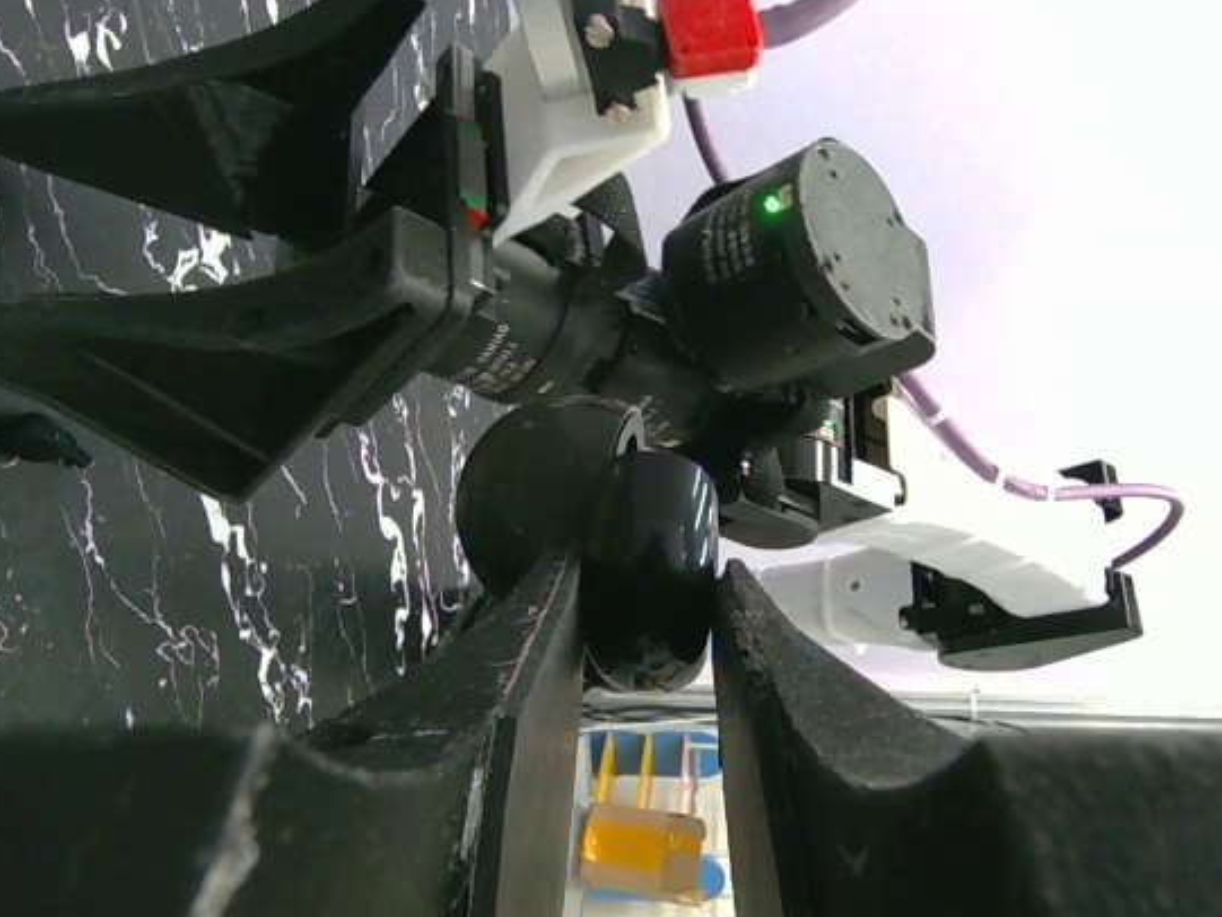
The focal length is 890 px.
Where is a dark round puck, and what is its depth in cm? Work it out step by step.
Location: (642, 516)
Edges: (649, 450), (649, 690)
Size in pixels = 690 - 450 = 240 px
Physical size ≈ 3.8 cm
Depth = focal length × physical size / size in pixels = 890 × 3.8 / 240 = 14.1 cm
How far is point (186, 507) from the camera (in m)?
0.315
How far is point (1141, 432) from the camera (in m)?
0.853
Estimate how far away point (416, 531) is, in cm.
53.9
